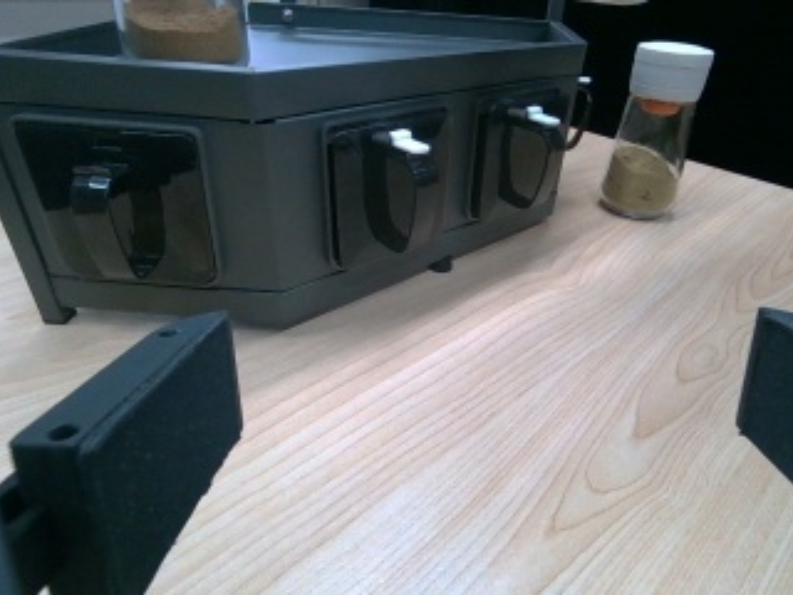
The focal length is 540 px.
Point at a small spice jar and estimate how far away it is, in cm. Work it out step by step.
Pixel: (652, 132)
Edge pixels: (632, 216), (677, 43)
Span in the image = sqrt((677 - 632)**2 + (216 - 43)**2) = 179 px
Physical span ~ 16.2 cm
Depth = focal length * physical span / span in the image = 540 * 16.2 / 179 = 48.9 cm
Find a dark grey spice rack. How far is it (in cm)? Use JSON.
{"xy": [276, 85], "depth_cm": 27.4}
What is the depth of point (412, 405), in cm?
30.0
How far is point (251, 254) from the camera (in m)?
0.323
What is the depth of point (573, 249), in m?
0.487
